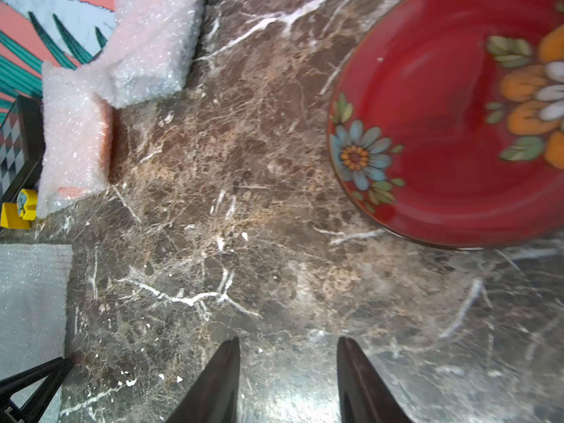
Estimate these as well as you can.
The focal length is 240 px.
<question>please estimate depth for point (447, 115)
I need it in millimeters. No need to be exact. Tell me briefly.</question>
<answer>159 mm or so.</answer>
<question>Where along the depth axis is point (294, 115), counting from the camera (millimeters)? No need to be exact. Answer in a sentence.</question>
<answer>I'd say 215 mm.</answer>
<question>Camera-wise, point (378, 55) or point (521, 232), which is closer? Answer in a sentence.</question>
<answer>The nearer one is point (521, 232).</answer>
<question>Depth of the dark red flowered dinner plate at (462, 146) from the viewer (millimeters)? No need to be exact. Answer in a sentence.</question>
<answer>It's roughly 153 mm from the lens.</answer>
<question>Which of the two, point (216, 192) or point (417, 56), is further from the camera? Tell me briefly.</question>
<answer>Point (216, 192), by depth.</answer>
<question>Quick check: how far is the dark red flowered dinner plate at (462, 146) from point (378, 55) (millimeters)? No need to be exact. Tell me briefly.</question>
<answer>84 mm or so.</answer>
